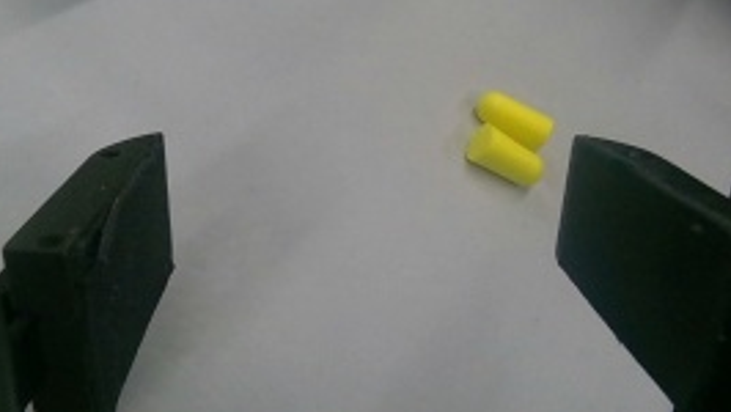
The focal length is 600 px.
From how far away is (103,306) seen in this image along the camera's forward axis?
0.228 feet

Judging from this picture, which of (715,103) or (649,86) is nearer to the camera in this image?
(649,86)

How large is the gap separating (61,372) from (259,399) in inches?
2.80

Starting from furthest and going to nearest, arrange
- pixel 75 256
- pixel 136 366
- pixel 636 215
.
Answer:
pixel 136 366 > pixel 636 215 > pixel 75 256

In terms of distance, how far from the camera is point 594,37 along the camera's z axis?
26.2 centimetres

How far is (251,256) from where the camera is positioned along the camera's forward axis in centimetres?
14.5

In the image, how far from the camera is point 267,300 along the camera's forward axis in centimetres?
14.3

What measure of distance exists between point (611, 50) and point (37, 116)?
230 millimetres

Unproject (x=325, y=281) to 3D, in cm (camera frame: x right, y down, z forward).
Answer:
(-1.0, 1.9, 15.2)

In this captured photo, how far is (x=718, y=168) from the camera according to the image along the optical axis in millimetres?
266

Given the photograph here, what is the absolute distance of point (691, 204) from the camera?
0.255ft

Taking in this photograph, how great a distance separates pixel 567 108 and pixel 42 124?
0.182 m

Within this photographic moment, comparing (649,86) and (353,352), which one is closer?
(353,352)

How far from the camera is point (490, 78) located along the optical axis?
0.216 meters

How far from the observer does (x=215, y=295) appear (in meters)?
0.137

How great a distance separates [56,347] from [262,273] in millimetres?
80

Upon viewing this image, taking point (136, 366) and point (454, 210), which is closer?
point (136, 366)

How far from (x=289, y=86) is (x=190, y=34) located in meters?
0.032

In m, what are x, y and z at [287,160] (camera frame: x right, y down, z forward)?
(-0.022, -0.012, 0.161)

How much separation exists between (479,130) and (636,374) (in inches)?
3.46

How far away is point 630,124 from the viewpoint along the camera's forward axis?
0.247 metres

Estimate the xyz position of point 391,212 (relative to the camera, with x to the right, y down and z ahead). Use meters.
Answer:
(0.007, 0.002, 0.171)

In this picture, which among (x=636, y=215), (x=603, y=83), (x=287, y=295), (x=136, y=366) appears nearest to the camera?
(x=636, y=215)
